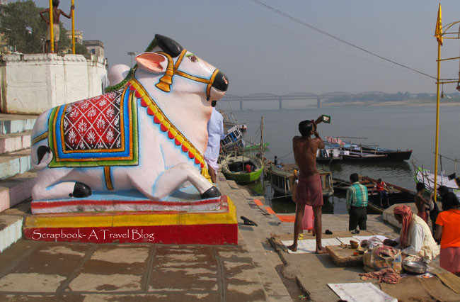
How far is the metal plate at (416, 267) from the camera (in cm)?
409.4
